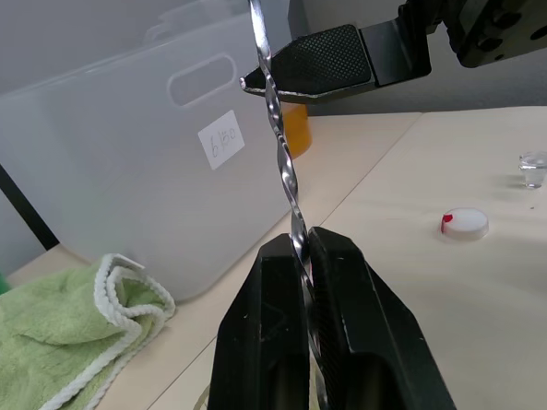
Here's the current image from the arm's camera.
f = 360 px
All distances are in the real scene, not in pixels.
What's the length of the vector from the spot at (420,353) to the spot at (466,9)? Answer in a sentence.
The vector from the spot at (420,353) to the spot at (466,9) has a length of 11.1 cm.
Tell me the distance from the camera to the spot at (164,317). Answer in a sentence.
The estimated depth of the spot at (164,317) from the camera is 32.1 cm.
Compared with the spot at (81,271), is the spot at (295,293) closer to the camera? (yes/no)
yes
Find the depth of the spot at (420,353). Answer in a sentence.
The distance between the lens and the spot at (420,353) is 6.0 cm.
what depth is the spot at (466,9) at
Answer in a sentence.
The distance from the camera to the spot at (466,9) comes out to 11.7 cm.
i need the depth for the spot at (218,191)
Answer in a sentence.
Along the camera's viewing axis, the spot at (218,191) is 35.1 cm out.
